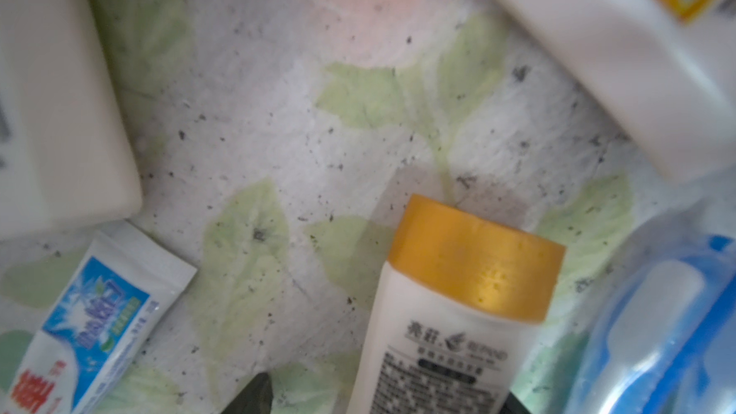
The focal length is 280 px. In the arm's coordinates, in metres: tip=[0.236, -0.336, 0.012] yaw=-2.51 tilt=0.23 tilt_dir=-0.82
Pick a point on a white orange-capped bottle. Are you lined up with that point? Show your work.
White orange-capped bottle: at (444, 356)
Where the gripper would land: (377, 389)
Error right in the image: about 0.016 m
Error up in the image: about 0.032 m
Image right, in the arm's axes = (cos(yaw), sin(yaw)) = (cos(-2.51), sin(-2.51)) = (-0.807, -0.590)
Image up, in the arm's axes = (-sin(yaw), cos(yaw)) = (0.590, -0.807)
Move = error right * image right + error up * image up = 0.016 * (-0.807, -0.590) + 0.032 * (0.590, -0.807) = (0.006, -0.035) m
Target = tip + move = (0.236, -0.336) + (0.006, -0.035) = (0.242, -0.371) m
Length of the move = sqrt(0.006^2 + (-0.035)^2) = 0.036 m
Lined up (within 0.02 m)? 0.036 >= 0.02, so no
